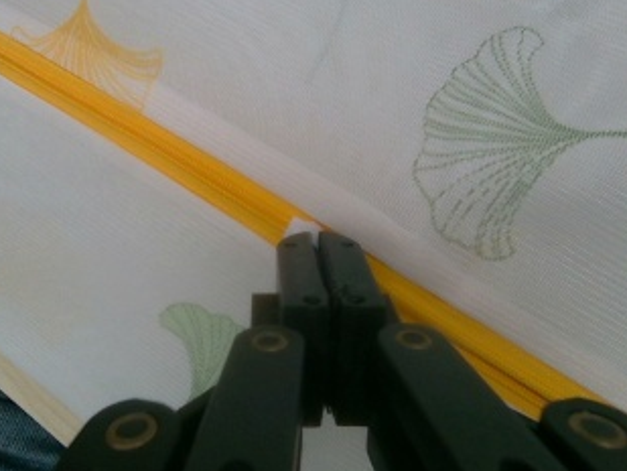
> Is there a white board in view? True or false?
false
> Locate the zipper and estimate the distance from the camera (mm). It may not be in the frame, in which case answer 'N/A'.
(149, 137), 134 millimetres
> Which sits in front relative to the camera, the spot at (106, 41) or the spot at (585, 281)?
the spot at (585, 281)
